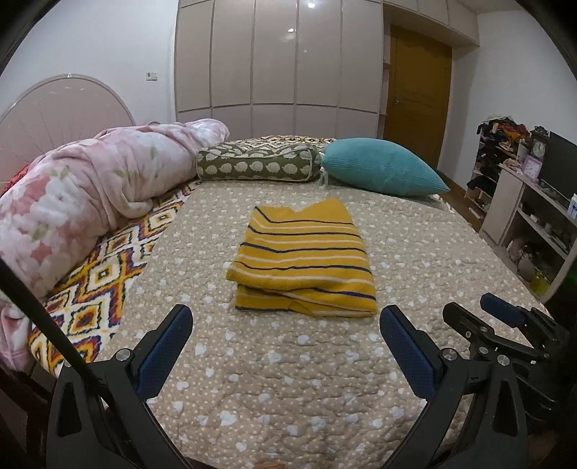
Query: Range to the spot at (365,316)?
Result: Approximately 282 millimetres.
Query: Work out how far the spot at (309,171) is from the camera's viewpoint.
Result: Approximately 652 millimetres.
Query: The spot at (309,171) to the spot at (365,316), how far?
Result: Approximately 488 millimetres.
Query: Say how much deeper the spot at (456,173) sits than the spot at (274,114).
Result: Approximately 342 millimetres.
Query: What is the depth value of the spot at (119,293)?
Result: Approximately 307 millimetres.
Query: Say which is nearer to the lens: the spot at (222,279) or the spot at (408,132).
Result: The spot at (222,279).
